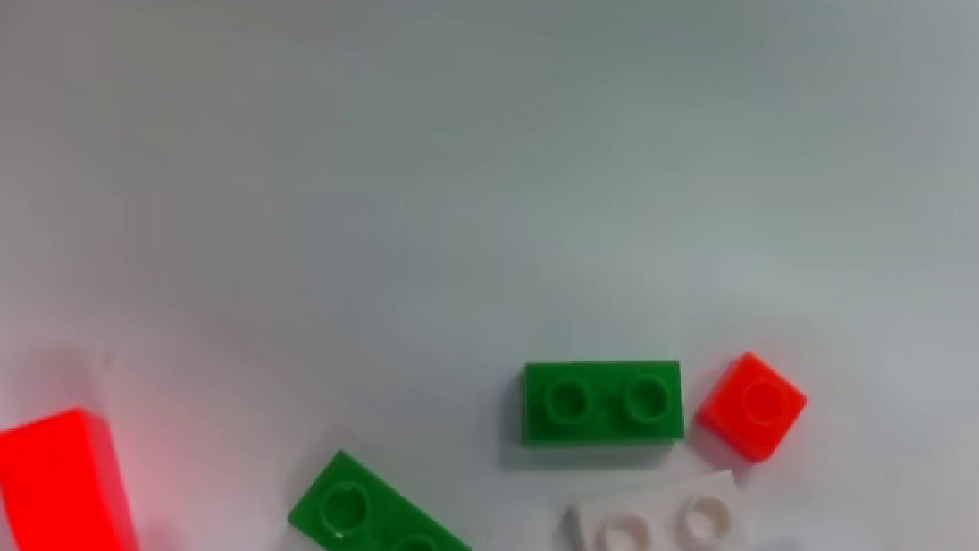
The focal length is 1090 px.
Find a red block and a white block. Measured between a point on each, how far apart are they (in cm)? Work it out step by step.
Red block: at (753, 406), depth: about 21.7 cm
White block: at (640, 534), depth: about 20.4 cm
Gap in the image plane: about 3.1 cm
Depth gap = 21.7 - 20.4 = 1.3 cm
Distance = sqrt(gap in the image plane^2 + depth gap^2) = sqrt(3.1^2 + 1.3^2) = 3.4 cm
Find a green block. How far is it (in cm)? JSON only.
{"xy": [351, 514], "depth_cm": 19.9}
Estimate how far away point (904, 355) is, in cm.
23.2
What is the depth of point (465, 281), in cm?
22.5
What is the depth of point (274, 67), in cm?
23.5
